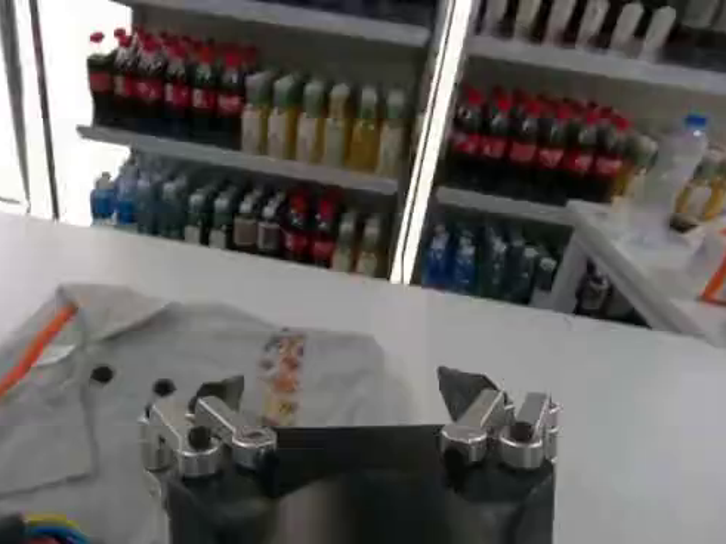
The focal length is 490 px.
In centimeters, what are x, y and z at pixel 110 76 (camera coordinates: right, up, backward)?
(-66.0, 51.0, -123.5)

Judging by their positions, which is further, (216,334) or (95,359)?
(216,334)

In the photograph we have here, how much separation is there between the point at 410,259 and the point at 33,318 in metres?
0.962

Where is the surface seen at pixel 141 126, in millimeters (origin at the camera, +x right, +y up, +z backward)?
(-596, 390, -1277)

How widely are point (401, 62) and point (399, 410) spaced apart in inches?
53.17

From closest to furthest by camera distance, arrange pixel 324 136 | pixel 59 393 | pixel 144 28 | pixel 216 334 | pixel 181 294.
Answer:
pixel 59 393, pixel 216 334, pixel 181 294, pixel 324 136, pixel 144 28

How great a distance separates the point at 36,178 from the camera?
6.639 feet

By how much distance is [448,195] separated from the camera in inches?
49.52

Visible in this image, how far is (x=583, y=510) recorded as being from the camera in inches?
12.92

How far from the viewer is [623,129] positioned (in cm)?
120.4

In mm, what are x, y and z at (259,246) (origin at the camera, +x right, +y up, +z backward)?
(-294, 72, -1368)

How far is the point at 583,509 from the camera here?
32.9cm

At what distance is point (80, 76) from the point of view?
1.860 metres

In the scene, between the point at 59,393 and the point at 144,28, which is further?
the point at 144,28

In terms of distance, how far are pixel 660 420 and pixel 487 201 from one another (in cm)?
88.8

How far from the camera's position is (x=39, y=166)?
79.15 inches

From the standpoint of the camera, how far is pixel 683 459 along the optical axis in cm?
39.4

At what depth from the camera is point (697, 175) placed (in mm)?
1233

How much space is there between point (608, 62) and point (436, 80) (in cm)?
43.0

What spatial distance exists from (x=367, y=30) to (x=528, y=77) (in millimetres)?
549

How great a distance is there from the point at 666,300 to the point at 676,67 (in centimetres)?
74.1

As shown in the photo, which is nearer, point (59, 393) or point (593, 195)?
point (59, 393)

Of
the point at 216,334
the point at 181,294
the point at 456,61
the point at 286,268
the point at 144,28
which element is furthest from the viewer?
the point at 144,28
